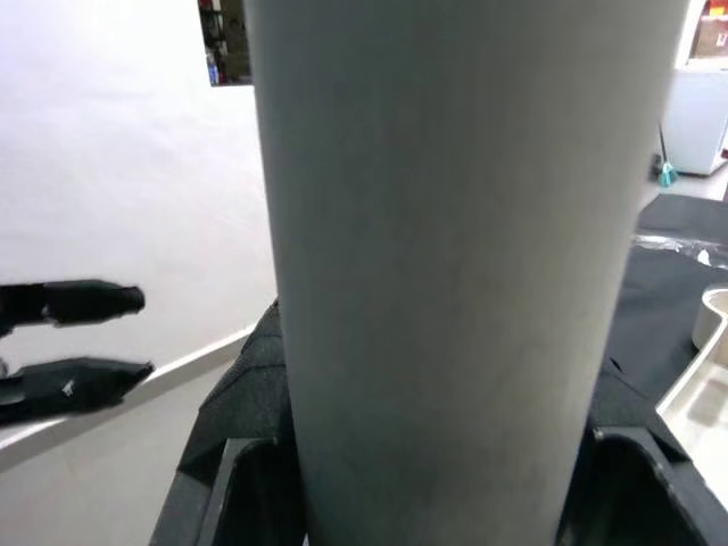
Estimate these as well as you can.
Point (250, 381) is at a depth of 6.8 centimetres.
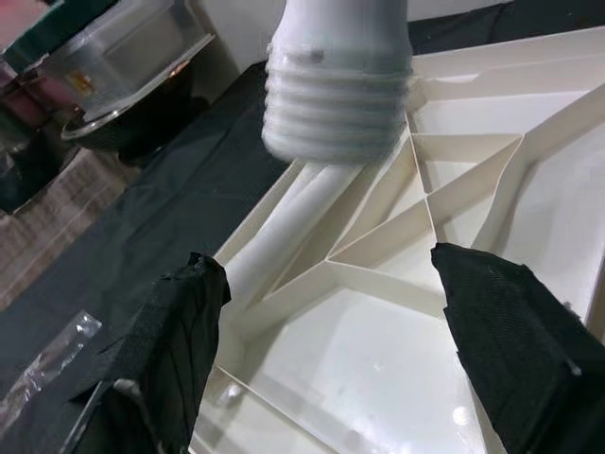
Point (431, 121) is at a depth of 40.0 centimetres.
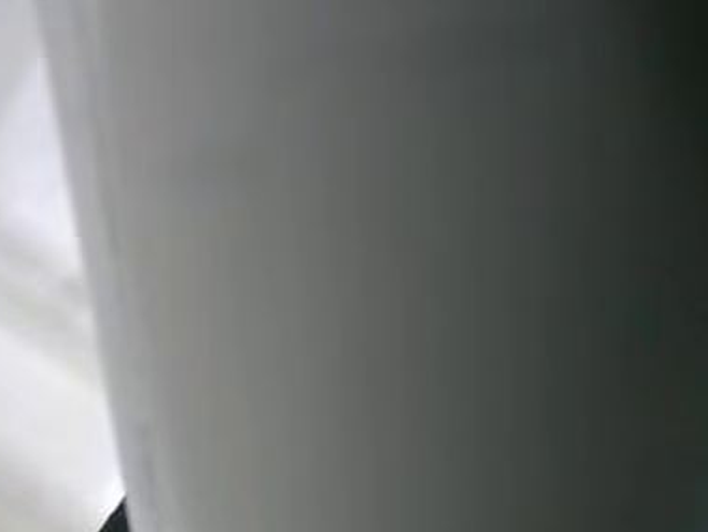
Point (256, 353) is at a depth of 5.4 centimetres.
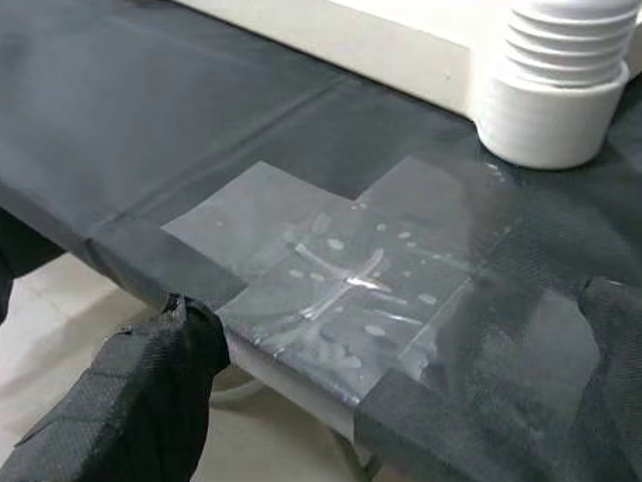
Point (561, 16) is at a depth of 20.9 centimetres.
